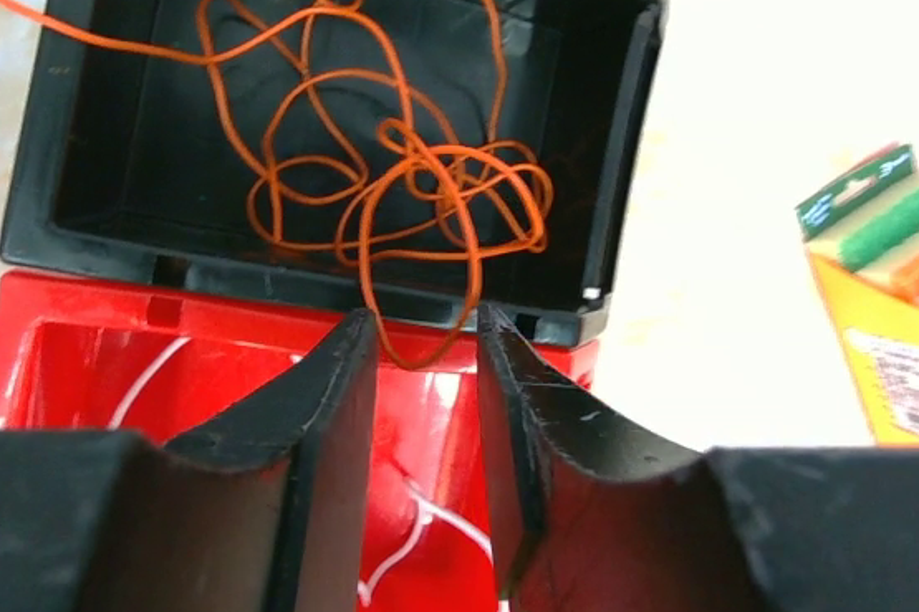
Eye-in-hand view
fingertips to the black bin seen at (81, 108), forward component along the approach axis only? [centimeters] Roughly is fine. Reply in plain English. It's 4cm.
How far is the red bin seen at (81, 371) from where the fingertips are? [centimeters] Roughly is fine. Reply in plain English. approx 12cm
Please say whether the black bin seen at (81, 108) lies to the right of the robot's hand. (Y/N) N
